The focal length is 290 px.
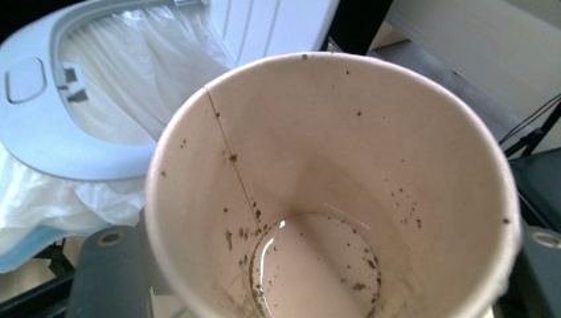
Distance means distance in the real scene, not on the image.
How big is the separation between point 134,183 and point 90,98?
14.6 centimetres

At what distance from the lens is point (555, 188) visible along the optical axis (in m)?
0.80

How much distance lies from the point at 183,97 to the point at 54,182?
0.714 ft

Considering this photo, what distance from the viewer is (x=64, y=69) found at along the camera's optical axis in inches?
7.45

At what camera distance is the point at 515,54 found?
1231mm

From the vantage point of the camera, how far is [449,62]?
148.7 centimetres

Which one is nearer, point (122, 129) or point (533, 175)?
point (122, 129)

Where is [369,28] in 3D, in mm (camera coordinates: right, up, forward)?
(418, 606, 1335)

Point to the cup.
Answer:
(331, 192)

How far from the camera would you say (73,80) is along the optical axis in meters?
0.19

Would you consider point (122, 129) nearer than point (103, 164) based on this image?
No

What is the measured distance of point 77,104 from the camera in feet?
0.60

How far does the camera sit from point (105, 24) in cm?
24.5

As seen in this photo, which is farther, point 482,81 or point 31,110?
point 482,81

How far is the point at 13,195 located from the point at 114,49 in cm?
16.1

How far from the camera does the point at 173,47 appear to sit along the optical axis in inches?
11.24

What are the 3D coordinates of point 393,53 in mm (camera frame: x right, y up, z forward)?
(760, 702, 1917)

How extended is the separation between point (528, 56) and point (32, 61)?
1610mm
